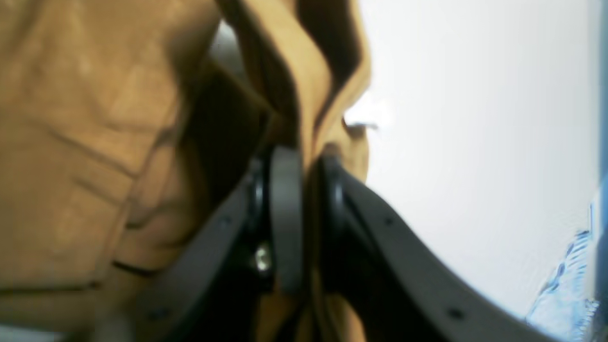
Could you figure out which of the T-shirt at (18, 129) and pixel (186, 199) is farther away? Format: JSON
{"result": "pixel (186, 199)"}
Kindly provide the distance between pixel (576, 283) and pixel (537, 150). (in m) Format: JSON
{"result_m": 0.539}
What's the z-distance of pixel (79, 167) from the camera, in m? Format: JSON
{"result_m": 0.136}
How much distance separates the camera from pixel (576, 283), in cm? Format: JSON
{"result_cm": 78.1}
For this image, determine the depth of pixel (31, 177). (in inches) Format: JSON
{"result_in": 5.1}
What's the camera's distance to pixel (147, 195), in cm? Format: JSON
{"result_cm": 15.6}
